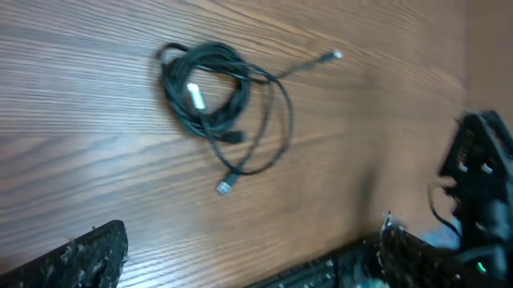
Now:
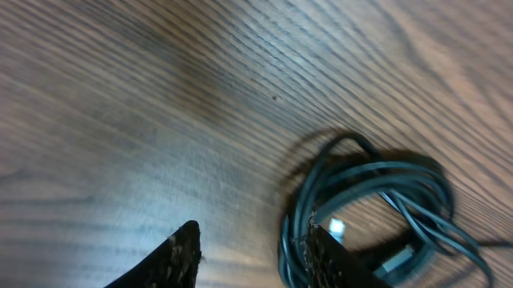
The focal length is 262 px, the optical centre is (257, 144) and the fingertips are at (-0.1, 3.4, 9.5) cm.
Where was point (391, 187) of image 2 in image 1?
[203, 59]
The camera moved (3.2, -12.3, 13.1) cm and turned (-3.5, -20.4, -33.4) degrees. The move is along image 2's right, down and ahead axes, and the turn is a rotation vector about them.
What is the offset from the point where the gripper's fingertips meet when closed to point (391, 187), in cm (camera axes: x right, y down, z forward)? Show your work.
In image 1: (203, 59)
Lens distortion: small
Without the rotation = (203, 59) rotated by (3.5, 20.4, 33.4) degrees = (355, 50)
Shift in y = 50 - 187 = -137 px
Pixels from centre = 50 - 144 = -94 px
Depth = (focal length * move down - pixels from centre * move ahead) / shift = (262 * (-12.3) - (-94) * 13.1) / (-137) = (-3222.6 - (-1231.4)) / (-137) = -1991.2 / (-137) = 14.5 cm
Right of the camera = (x - centre x) * depth / focal length = (391 - 257) * 14.5 / 262 = 7.4 cm
Down from the camera = (y - centre y) * depth / focal length = (187 - 144) * 14.5 / 262 = 2.4 cm
Offset = (right, down, depth) - fingertips = (7.4, 2.4, 14.5) - (-0.1, 3.4, 9.5) = (7.5, -1.0, 5.0) cm
Between the fingers? no
